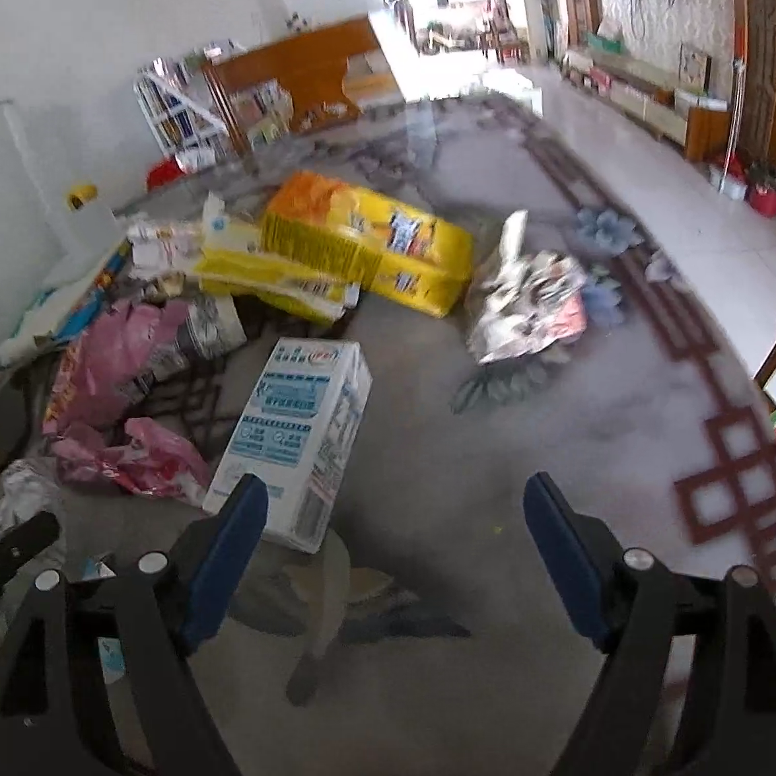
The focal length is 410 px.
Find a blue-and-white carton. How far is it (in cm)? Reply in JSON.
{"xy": [296, 434], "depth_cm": 19.3}
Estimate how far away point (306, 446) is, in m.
0.19
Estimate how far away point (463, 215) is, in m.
0.34
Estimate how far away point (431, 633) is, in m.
0.16
